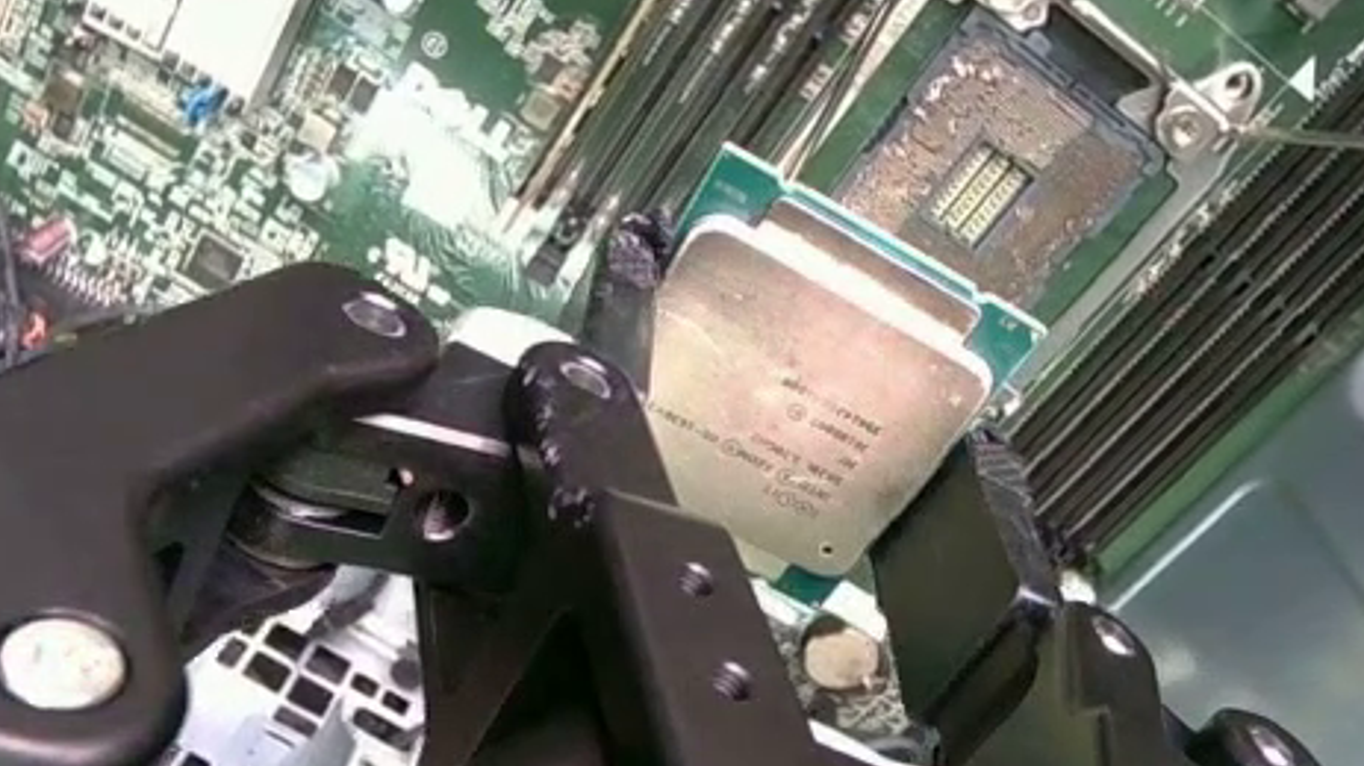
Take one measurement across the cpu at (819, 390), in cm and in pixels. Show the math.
Actual span ~ 4.2 cm
Edge pixels: (654, 294), (942, 462)
Span in pixels = sqrt((942 - 654)**2 + (462 - 294)**2) = 333 px
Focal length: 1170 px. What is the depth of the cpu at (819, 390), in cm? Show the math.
Depth = focal length * actual span / span in pixels = 1170 * 4.2 / 333 = 14.8 cm
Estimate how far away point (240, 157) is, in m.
0.256
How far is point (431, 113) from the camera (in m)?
0.248
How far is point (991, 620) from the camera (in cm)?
13.0
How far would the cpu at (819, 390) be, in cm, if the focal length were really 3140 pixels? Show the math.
Depth = focal length * actual span / span in pixels = 3140 * 4.2 / 333 = 39.6 cm
